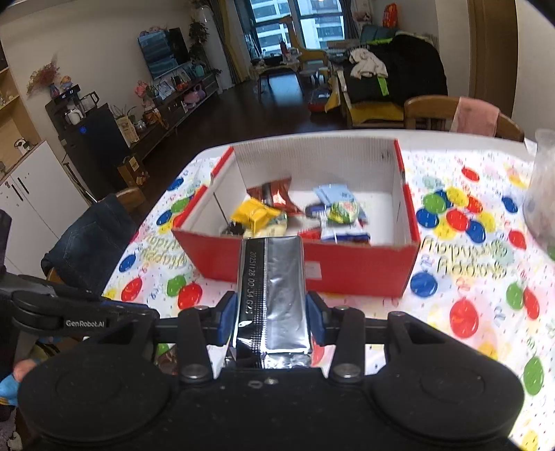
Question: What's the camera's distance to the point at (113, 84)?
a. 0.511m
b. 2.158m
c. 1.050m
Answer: b

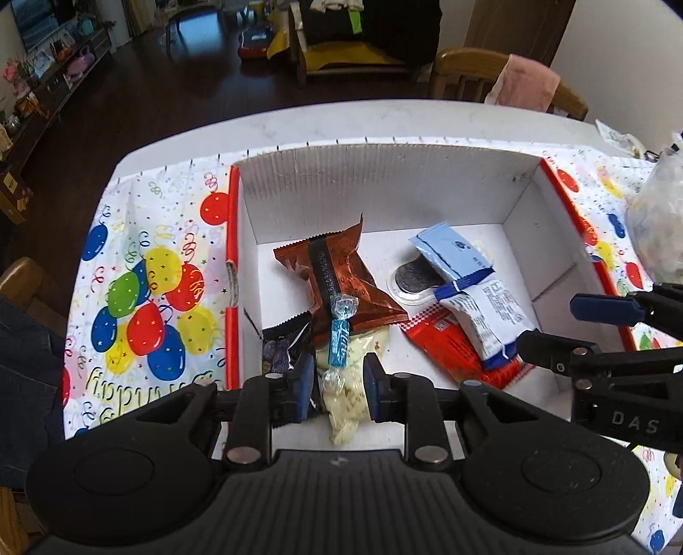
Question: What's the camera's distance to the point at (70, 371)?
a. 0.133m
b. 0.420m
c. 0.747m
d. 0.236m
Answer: d

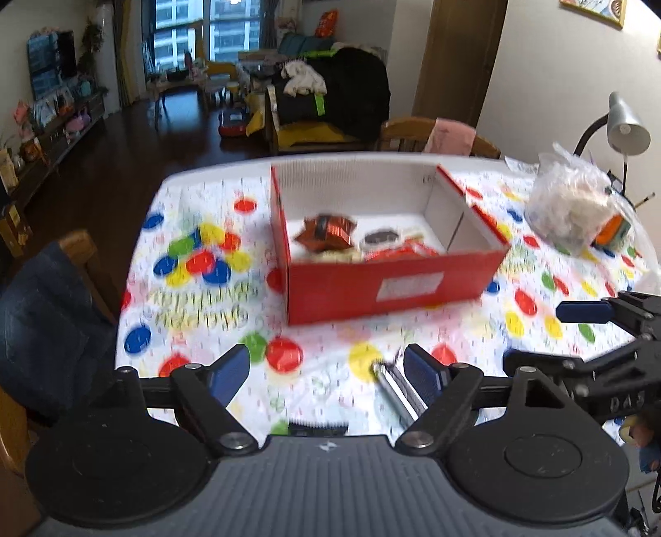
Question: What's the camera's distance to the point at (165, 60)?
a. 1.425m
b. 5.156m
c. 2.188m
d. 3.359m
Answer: d

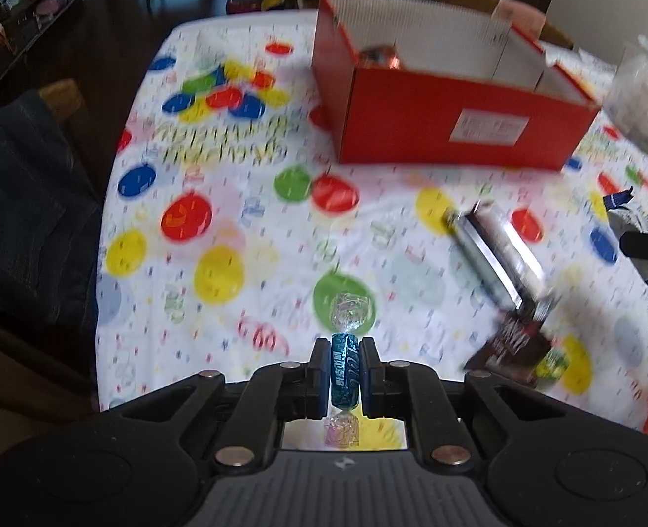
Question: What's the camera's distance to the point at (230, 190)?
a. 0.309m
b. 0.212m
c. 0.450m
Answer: a

